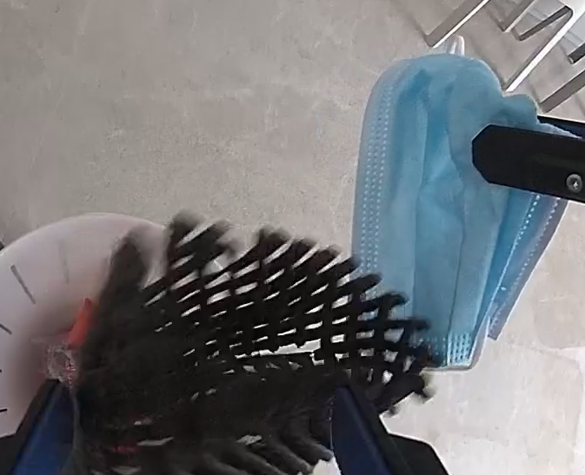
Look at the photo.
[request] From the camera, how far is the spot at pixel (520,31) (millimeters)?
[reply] I'd say 1609mm.
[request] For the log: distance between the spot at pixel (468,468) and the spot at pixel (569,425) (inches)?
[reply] My estimate is 14.9in.
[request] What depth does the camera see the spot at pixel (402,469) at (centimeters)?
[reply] 8.5cm, roughly.
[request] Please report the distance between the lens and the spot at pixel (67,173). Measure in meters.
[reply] Depth: 0.935m.
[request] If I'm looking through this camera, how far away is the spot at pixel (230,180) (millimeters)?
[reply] Somewhere near 1055mm.
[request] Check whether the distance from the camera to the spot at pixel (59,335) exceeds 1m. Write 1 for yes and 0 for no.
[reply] 0
